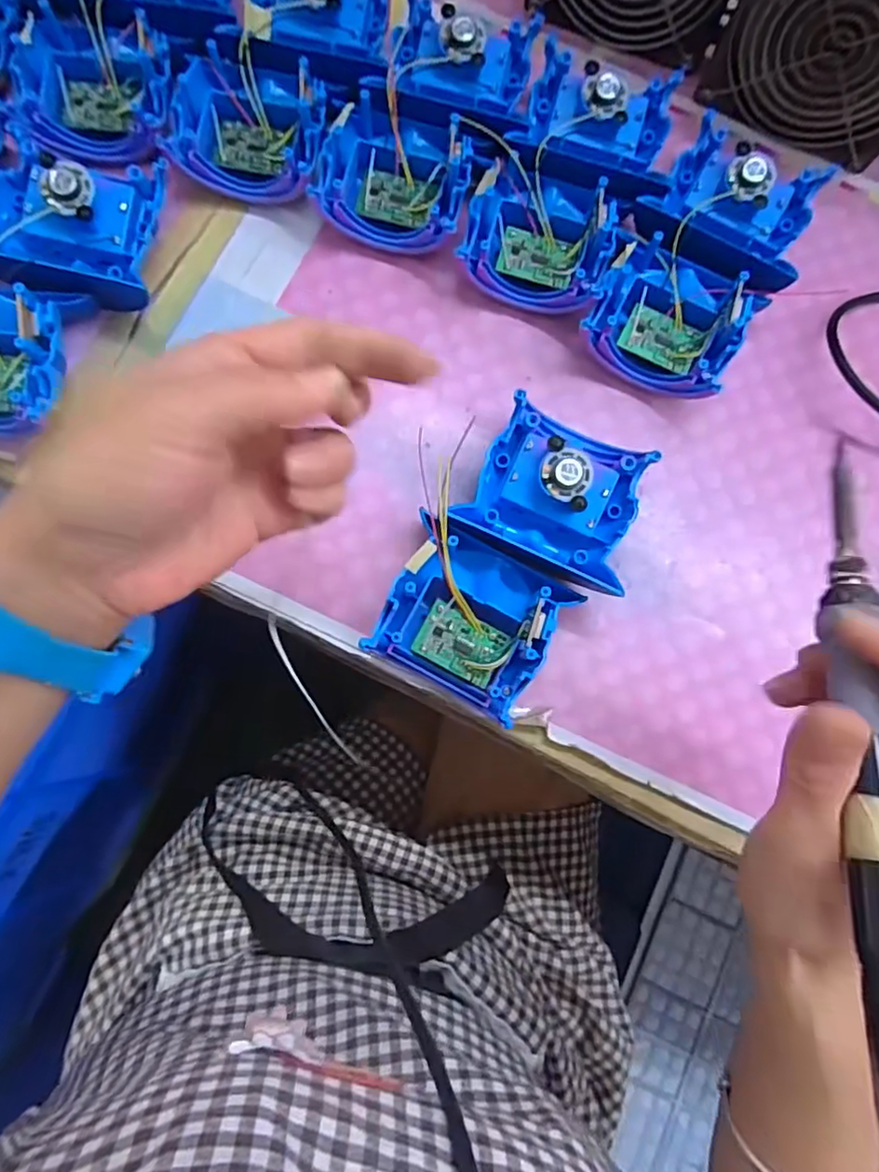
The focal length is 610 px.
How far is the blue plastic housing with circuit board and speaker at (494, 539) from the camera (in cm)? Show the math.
Opposite edges: (574, 431), (453, 694)
Actual span: about 15.1 cm
Span in pixels = sqrt((574 - 453)^2 + (694 - 431)^2) = 289 px
Distance = focal length * actual span / span in pixels = 610 * 15.1 / 289 = 31.9 cm
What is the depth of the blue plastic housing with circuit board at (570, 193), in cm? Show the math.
Opposite edges: (608, 65), (517, 308)
Actual span: about 15.1 cm
Span in pixels = sqrt((608 - 517)^2 + (308 - 65)^2) = 259 px
Distance = focal length * actual span / span in pixels = 610 * 15.1 / 259 = 35.6 cm
